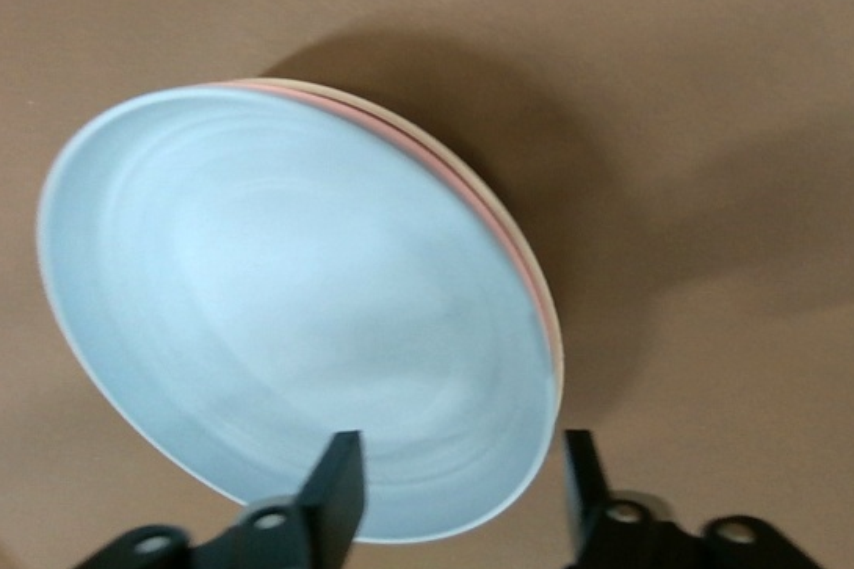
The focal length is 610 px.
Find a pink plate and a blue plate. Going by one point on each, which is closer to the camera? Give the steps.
Pink plate: at (467, 185), depth ≈ 19.3 cm
Blue plate: at (293, 323), depth ≈ 25.4 cm
Comparison: 19.3 < 25.4
Closer: pink plate
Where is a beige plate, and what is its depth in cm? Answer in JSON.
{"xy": [552, 329], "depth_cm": 20.1}
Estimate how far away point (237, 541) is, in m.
0.108
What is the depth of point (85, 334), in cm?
24.3
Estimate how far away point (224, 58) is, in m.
0.230
